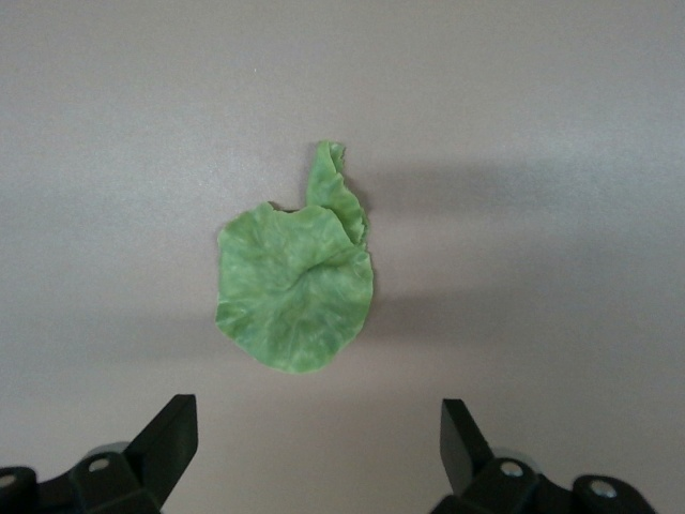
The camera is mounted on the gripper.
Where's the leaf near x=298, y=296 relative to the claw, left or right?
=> Left
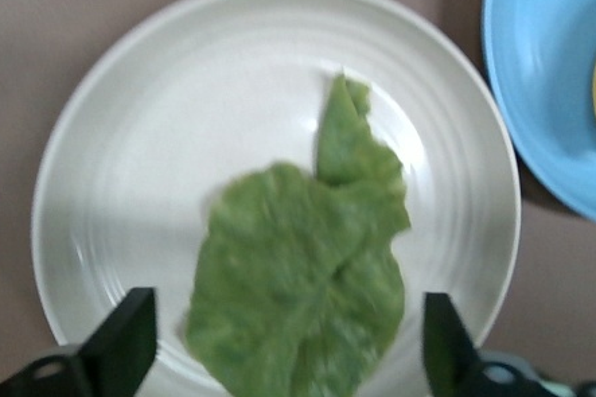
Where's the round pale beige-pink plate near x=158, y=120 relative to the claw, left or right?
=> Left
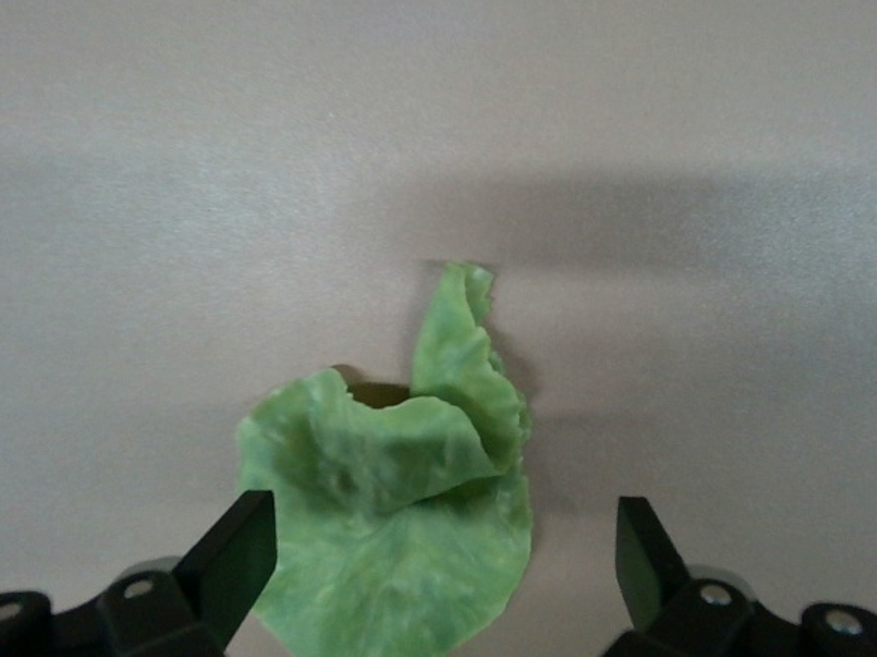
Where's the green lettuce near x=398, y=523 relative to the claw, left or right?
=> Left
